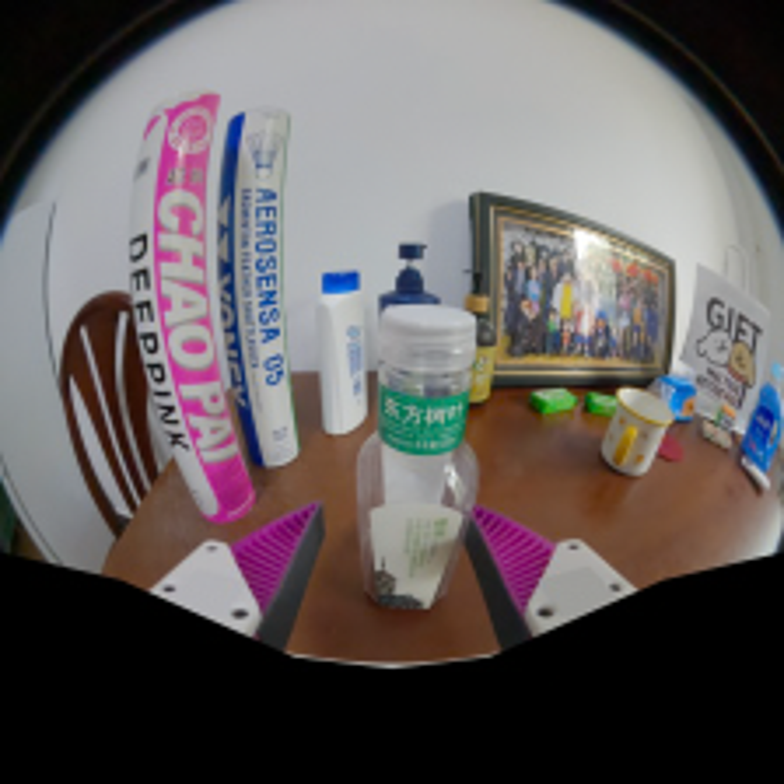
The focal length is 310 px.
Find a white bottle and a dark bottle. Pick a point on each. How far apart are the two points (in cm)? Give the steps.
White bottle: pixel (344, 355), depth ≈ 35.0 cm
Dark bottle: pixel (411, 271), depth ≈ 36.9 cm
Offset in the image plane ≈ 13.6 cm
Depth offset = 36.9 - 35.0 = 1.9 cm
Distance = √(offset in the image plane² + depth offset²) = √(13.6² + 1.9²) = 13.7 cm
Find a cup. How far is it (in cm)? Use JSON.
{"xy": [635, 428], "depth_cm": 26.7}
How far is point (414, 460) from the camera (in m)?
0.118
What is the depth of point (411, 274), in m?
0.369
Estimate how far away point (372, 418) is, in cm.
43.1
